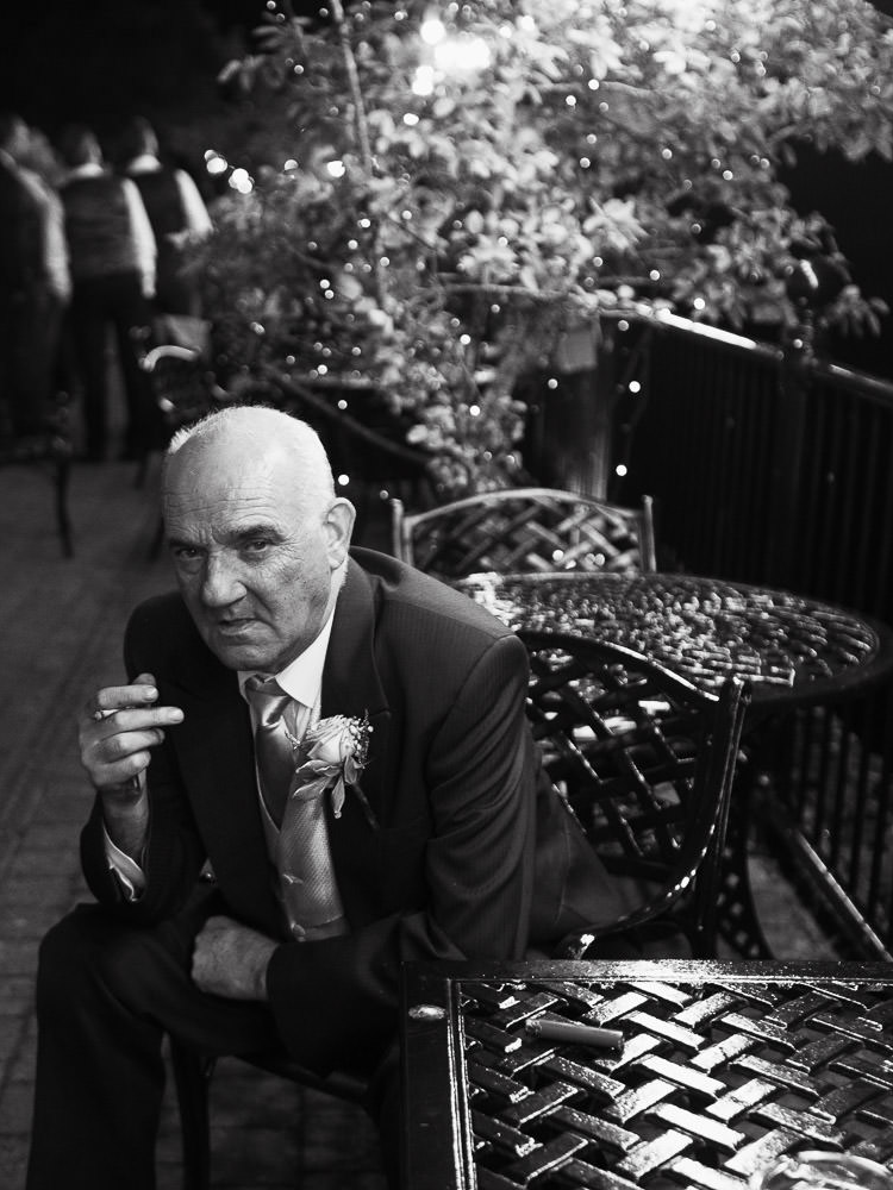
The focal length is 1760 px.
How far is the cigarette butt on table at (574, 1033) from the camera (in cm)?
183.1
